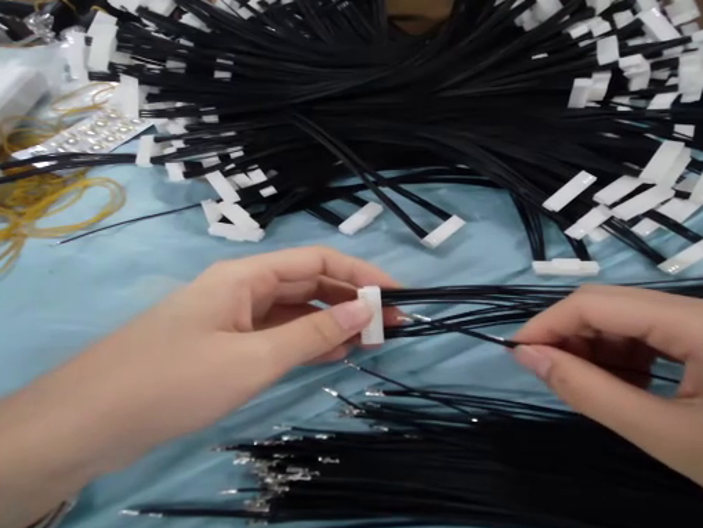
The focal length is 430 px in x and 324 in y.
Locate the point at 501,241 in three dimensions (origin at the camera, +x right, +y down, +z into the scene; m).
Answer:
(0.083, -0.017, 0.234)

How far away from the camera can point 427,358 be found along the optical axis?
0.194m

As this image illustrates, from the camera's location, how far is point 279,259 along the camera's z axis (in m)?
0.161

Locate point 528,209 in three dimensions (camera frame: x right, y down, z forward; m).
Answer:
(0.098, -0.040, 0.230)

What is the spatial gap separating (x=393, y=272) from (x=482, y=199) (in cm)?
8.5

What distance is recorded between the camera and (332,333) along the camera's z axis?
0.161 metres

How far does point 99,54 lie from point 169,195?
105 mm

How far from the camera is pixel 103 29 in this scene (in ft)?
0.662

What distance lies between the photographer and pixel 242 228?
0.800 ft

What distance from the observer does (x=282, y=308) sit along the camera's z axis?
0.192 metres

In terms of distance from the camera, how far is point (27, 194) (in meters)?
0.281

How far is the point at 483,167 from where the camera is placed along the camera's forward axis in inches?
9.02

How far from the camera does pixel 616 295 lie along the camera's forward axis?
0.142 metres

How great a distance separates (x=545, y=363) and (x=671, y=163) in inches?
5.84

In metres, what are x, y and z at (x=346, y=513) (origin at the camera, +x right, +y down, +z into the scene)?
(-0.001, 0.108, 0.161)
